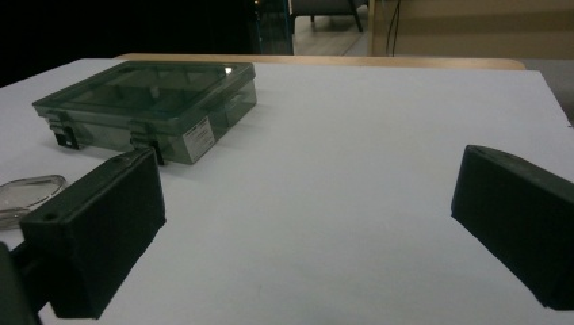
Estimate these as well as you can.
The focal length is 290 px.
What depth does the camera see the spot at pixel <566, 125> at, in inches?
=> The camera is 9.3 in from the spot at pixel <566, 125>.
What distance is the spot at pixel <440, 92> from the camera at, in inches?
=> It's roughly 12.1 in from the lens.
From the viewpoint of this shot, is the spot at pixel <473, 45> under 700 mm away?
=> No
